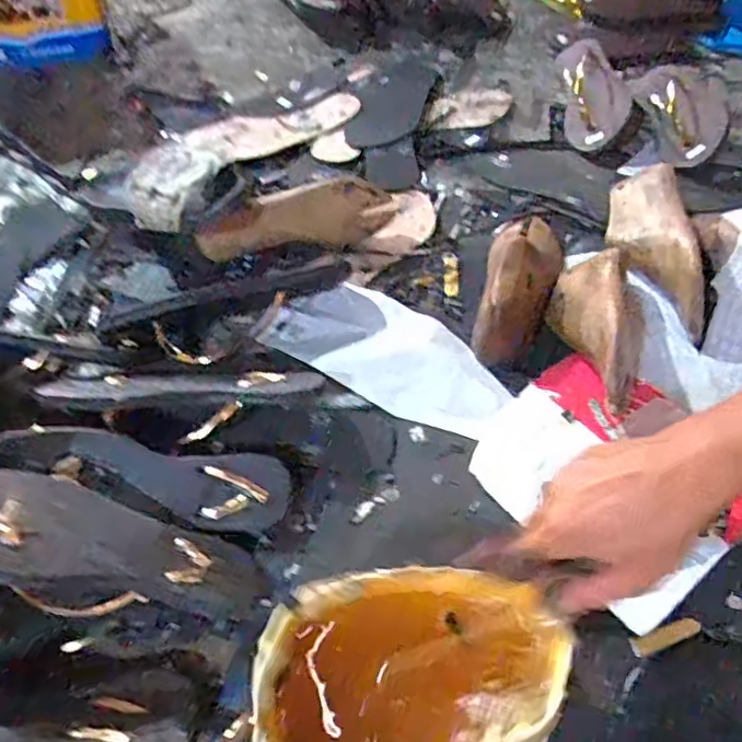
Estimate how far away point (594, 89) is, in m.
0.944
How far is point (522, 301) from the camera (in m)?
0.674
